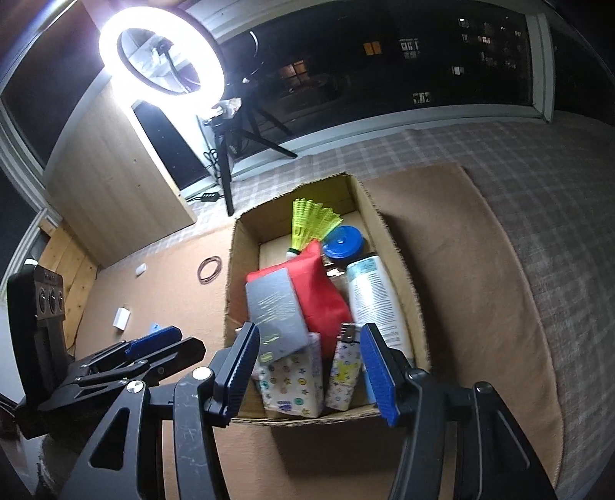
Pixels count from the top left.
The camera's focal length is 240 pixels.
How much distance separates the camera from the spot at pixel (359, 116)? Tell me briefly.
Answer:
I'd estimate 0.440 m.
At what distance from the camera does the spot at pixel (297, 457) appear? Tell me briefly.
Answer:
Looks like 0.180 m.
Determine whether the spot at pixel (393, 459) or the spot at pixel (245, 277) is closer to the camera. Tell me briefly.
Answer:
The spot at pixel (393, 459), I think.
